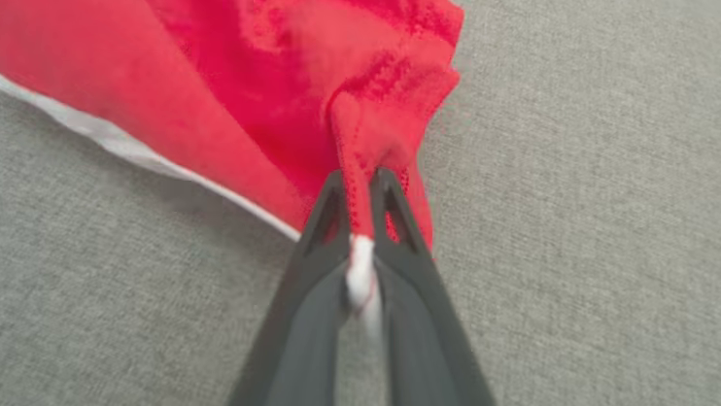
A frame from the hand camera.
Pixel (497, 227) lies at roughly 6.1 in from the camera.
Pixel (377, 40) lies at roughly 5.6 in from the camera.
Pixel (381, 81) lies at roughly 5.3 in from the camera.
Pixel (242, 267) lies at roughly 5.3 in from the camera.
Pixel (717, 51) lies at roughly 9.2 in from the camera.
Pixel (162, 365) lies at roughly 4.8 in from the camera.
